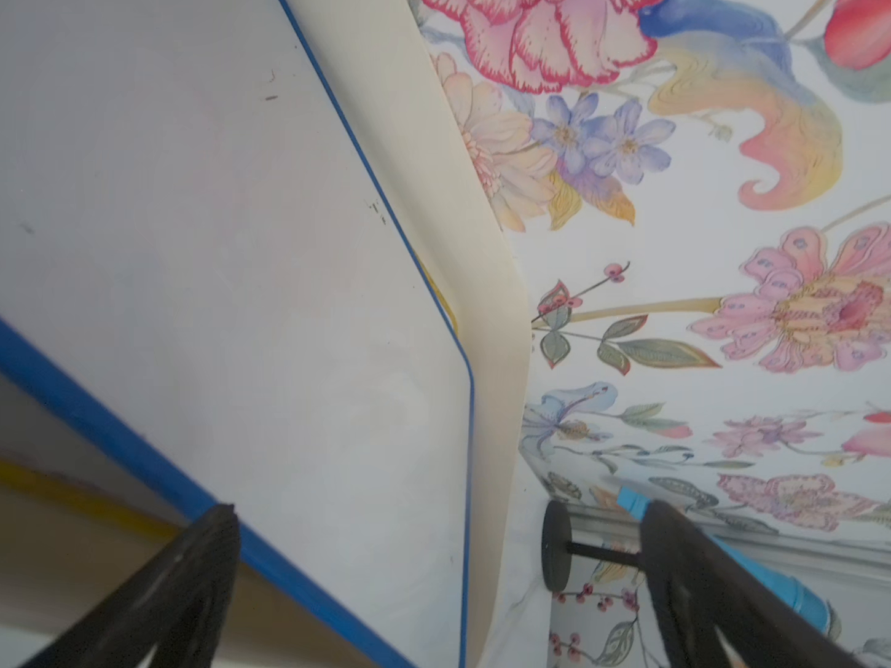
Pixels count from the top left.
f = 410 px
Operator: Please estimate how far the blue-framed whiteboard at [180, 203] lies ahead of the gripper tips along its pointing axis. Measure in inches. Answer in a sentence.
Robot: Ignoring sideways offset, the blue-framed whiteboard at [180, 203] is ahead of the fingertips along the gripper's pointing direction by 3.9 in.
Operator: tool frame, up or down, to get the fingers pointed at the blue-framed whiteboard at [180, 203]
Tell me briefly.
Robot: It's up.
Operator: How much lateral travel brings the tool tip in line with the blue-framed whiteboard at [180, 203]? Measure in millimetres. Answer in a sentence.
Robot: To be in line with the blue-framed whiteboard at [180, 203], the fingertips should slide 104 mm left.
